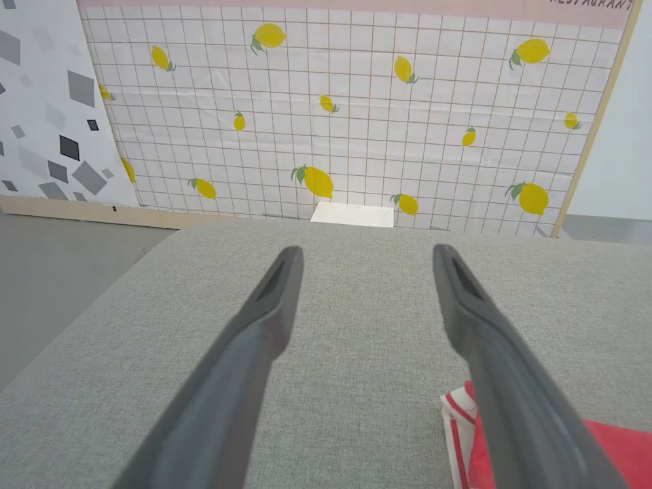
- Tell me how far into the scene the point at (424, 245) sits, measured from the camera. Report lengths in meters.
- About 0.395 metres from the camera.
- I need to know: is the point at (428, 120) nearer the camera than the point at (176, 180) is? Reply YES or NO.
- YES.
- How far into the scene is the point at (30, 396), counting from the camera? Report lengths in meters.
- 0.255 metres.
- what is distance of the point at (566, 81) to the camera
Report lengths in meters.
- Its depth is about 0.689 metres.
